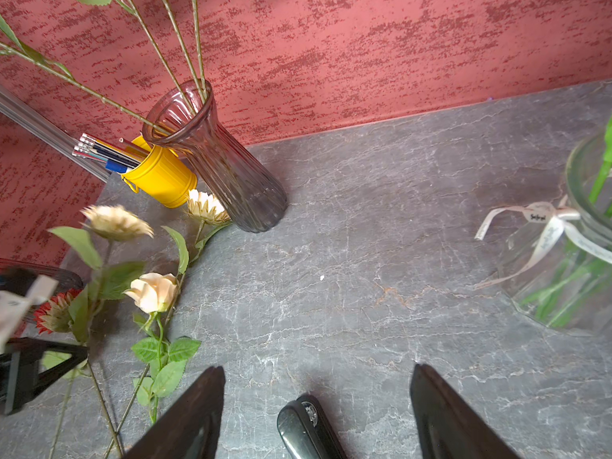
the dark flared vase at column 248, row 189 offset from the jaw tips along pointing direction (cm) = 31.3
the dark flared vase at column 248, row 189 horizontal side vs hand = left
